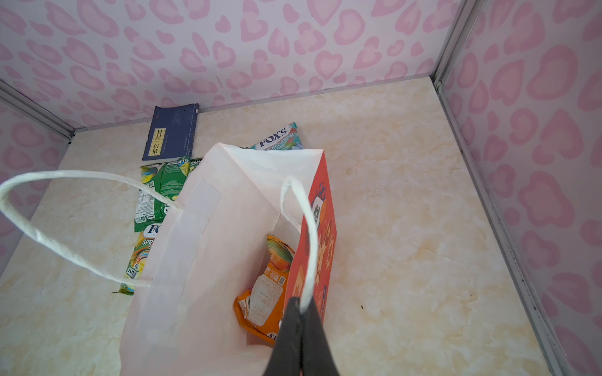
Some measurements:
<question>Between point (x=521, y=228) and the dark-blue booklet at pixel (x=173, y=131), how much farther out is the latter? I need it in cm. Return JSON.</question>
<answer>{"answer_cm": 21.3}</answer>
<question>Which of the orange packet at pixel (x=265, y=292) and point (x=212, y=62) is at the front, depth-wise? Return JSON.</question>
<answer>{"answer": "orange packet at pixel (x=265, y=292)"}</answer>
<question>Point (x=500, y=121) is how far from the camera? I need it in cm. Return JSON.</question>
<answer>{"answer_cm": 42.1}</answer>
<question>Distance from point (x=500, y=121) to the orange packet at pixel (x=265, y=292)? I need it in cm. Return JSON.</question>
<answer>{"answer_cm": 54.0}</answer>
